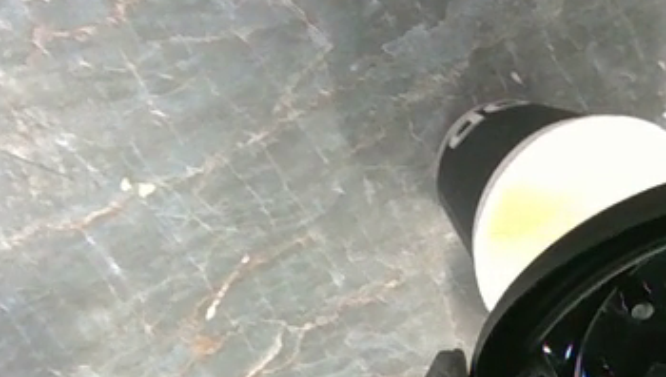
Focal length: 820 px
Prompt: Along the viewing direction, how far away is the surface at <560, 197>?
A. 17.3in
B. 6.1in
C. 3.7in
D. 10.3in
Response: D. 10.3in

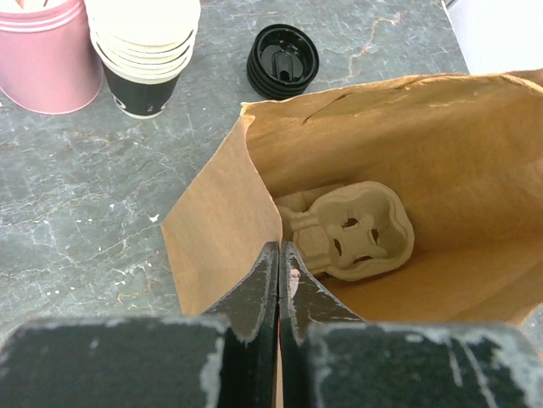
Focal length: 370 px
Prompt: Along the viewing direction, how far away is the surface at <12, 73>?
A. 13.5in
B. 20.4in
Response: A. 13.5in

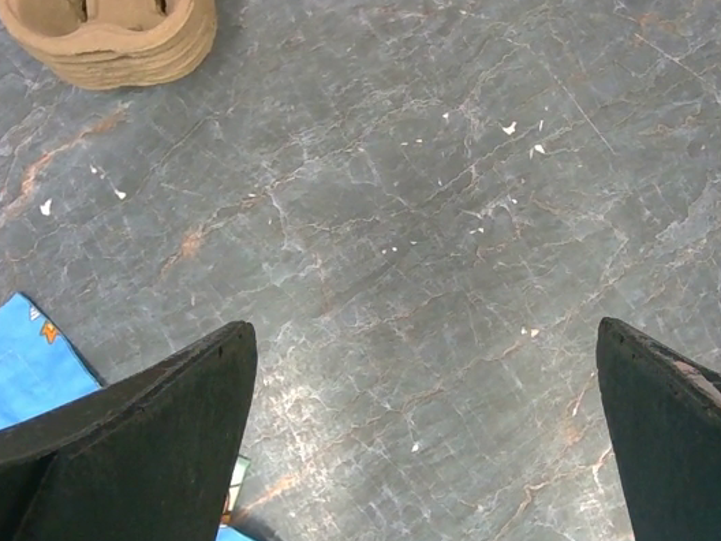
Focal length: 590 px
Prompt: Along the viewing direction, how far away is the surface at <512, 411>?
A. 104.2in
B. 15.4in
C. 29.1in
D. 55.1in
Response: B. 15.4in

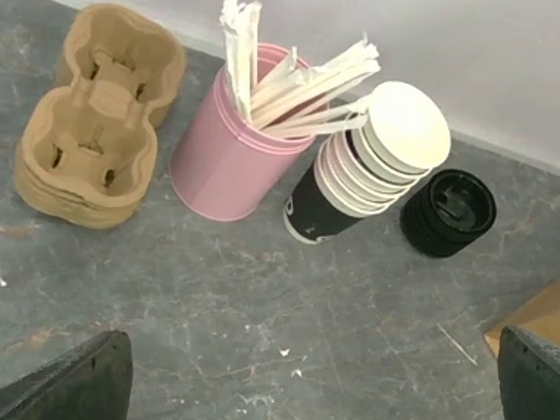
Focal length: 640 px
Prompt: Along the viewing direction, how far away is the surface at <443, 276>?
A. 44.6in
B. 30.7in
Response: B. 30.7in

